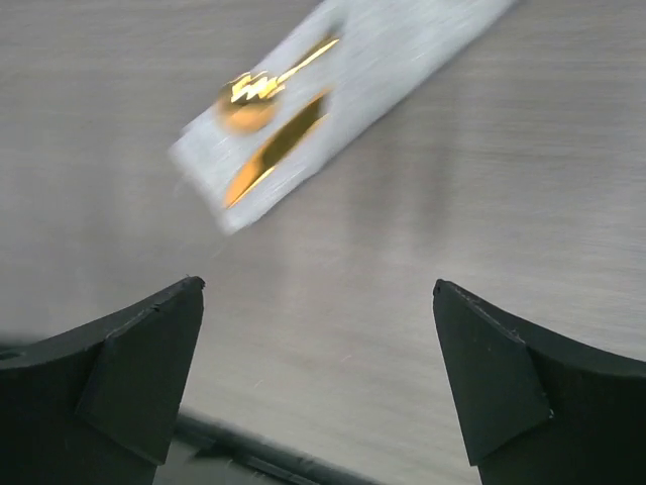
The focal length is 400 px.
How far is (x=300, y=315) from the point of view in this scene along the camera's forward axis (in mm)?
331

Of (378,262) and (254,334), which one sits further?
(254,334)

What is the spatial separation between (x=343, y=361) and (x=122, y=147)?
283mm

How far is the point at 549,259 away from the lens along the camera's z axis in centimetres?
25.4

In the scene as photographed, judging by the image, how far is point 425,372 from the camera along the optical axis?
0.982 feet

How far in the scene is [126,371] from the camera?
0.09 m

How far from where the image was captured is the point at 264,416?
1.198ft

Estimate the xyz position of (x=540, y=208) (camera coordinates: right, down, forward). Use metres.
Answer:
(0.138, -0.021, 0.251)

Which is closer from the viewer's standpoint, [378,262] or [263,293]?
[378,262]

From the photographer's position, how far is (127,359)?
9.2 cm

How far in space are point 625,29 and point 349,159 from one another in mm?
176

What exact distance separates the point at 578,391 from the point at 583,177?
219 millimetres

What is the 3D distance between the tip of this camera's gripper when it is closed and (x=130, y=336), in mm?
71

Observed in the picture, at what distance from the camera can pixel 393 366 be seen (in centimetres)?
30.9

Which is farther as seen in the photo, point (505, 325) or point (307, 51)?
point (307, 51)

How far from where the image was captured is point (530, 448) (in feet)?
0.27

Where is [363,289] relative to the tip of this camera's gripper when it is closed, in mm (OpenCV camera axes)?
(33, 19, 157)

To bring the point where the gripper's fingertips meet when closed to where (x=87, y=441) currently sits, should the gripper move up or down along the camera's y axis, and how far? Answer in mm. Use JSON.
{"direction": "down", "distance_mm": 21}

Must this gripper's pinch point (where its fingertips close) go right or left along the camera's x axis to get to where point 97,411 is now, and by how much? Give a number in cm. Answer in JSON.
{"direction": "left", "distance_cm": 4.4}

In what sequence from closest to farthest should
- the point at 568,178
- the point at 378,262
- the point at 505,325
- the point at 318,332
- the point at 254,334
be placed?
the point at 505,325 < the point at 568,178 < the point at 378,262 < the point at 318,332 < the point at 254,334

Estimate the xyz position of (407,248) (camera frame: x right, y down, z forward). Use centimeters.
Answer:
(6.0, 0.4, 28.8)

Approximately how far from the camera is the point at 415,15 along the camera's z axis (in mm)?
230

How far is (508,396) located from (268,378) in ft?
0.96

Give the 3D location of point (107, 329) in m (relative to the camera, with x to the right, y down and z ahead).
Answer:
(-0.051, 0.021, 0.092)

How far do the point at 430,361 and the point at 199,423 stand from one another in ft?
0.82

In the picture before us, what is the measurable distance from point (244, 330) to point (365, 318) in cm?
11.6

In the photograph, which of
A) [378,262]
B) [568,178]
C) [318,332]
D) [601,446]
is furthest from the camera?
[318,332]
